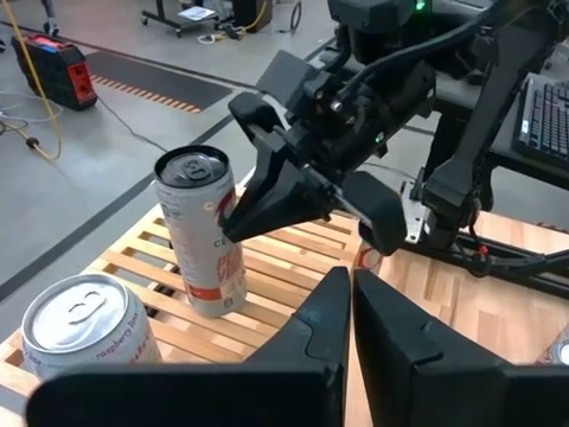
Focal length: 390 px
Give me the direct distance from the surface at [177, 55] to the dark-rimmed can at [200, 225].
378.2 cm
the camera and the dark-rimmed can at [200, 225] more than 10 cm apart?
yes
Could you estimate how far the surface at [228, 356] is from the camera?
33.8 cm
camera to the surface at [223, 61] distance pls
360.0 cm
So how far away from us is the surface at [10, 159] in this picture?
233.9 cm
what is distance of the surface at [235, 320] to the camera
36.8 cm
